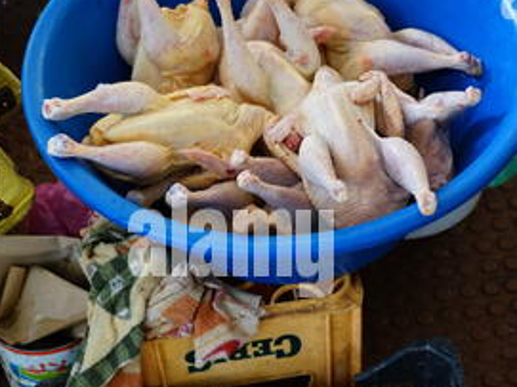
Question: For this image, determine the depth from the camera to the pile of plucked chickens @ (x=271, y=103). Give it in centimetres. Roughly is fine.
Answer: 174

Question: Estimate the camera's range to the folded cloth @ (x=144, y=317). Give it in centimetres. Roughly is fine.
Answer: 174

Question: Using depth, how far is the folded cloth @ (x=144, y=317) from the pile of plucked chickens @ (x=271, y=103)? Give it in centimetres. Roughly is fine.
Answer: 32

